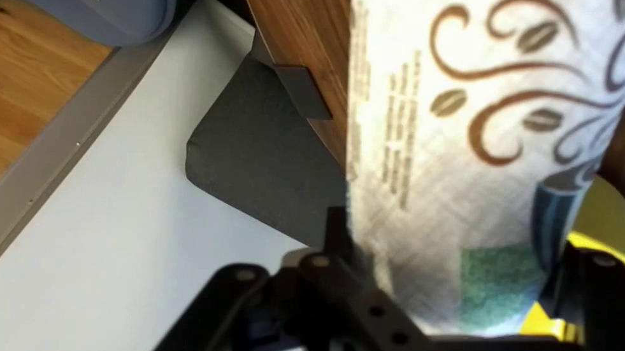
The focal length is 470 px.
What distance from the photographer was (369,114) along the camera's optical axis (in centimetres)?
11.4

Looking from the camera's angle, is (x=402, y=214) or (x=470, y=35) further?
(x=402, y=214)

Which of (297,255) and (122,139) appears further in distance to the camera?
(122,139)

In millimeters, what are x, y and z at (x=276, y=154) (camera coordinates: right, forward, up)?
(-107, 1439, 65)

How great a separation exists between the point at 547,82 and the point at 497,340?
0.177ft

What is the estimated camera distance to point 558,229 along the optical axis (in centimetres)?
11.7

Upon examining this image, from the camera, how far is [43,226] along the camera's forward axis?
1.46 metres

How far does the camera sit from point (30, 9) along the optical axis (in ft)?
6.18

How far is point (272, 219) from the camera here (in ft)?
5.05

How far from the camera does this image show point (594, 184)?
25.3cm

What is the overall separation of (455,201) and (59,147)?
5.620 feet

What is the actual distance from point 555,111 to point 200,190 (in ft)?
5.23

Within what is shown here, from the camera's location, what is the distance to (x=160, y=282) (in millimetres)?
1494

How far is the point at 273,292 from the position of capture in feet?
0.39

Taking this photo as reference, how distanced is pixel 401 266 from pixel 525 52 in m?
0.07

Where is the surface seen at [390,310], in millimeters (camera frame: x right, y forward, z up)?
(16, 94, -28)

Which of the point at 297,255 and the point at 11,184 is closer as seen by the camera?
the point at 297,255

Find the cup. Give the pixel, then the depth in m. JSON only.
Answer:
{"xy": [506, 80], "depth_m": 0.094}
